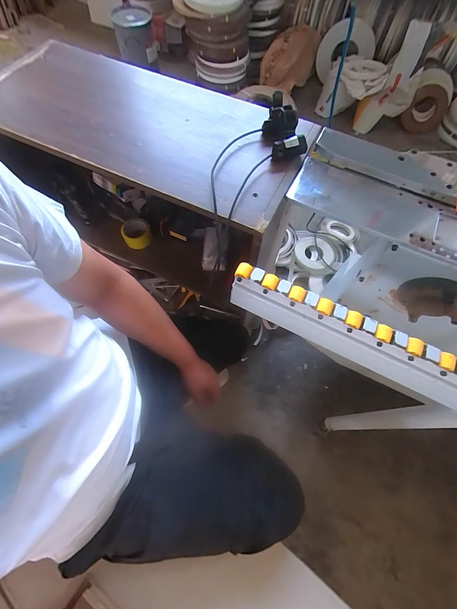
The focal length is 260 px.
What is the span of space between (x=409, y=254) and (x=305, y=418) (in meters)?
0.85

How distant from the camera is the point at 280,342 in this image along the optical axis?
1.25 metres

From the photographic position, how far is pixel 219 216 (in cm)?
48.3

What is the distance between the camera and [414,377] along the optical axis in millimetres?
434

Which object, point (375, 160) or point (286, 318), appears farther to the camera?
point (375, 160)

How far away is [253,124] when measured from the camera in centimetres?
55.0

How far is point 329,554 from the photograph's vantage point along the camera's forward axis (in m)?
0.95

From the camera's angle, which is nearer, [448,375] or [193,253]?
[448,375]

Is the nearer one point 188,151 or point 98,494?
point 98,494

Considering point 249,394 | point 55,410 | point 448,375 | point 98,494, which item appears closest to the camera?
point 55,410

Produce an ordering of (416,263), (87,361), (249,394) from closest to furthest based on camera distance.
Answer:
(87,361), (416,263), (249,394)

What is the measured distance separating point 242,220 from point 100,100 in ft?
1.51

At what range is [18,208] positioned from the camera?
248mm

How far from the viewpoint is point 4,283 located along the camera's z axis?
0.23m

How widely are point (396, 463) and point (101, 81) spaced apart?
62.91 inches

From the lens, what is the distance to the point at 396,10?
1.34 m

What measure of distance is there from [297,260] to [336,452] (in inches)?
34.47

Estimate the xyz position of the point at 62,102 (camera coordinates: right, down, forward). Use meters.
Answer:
(-0.369, -0.449, 0.580)

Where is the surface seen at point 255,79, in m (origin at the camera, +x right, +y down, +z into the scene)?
(0.147, -1.228, 1.427)

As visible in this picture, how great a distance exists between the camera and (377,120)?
1.53 m

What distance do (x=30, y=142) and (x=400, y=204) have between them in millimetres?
771

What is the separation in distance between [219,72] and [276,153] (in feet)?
4.09

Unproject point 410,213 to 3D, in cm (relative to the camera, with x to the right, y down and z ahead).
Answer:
(37.0, -18.5, 53.2)
